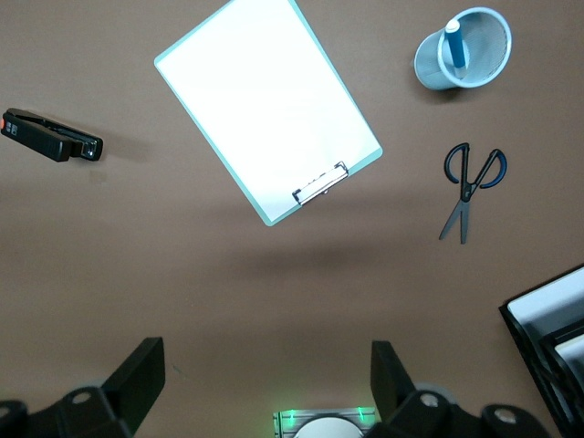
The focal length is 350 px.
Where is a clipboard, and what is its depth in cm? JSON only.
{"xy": [252, 75], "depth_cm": 52.9}
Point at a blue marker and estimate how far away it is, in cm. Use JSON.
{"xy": [453, 27], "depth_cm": 40.4}
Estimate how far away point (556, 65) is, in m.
0.519
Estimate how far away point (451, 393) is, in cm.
65.9
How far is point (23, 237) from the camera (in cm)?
59.9
